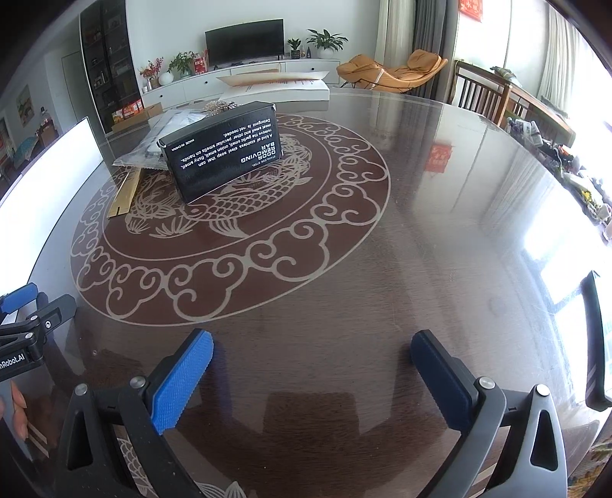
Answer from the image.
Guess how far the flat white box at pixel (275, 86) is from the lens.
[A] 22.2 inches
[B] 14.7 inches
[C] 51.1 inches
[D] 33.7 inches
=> B
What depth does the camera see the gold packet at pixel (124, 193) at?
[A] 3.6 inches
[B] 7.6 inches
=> B
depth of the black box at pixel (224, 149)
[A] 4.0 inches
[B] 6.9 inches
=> B
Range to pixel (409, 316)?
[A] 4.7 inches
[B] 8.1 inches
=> A
